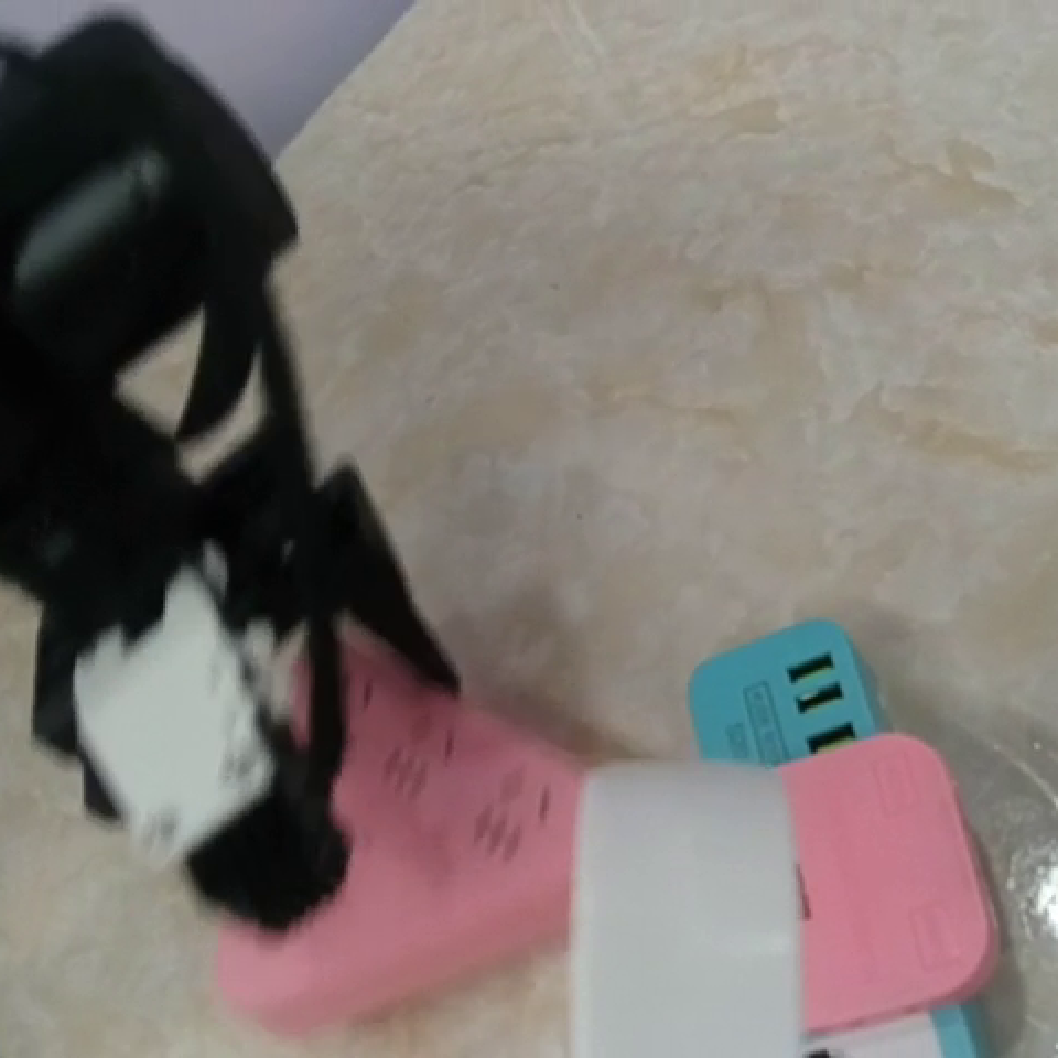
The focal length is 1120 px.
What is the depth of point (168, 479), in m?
0.285
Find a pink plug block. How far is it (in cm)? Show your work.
Location: (452, 803)
Edges: (357, 1017), (493, 716)
Size in pixels = sqrt((493 - 357)^2 + (1017 - 716)^2) = 330 px
Real size ≈ 10.0 cm
Depth = focal length * real size / size in pixels = 1120 * 10.0 / 330 = 33.9 cm
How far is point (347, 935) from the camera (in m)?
0.308
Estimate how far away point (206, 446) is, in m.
0.532
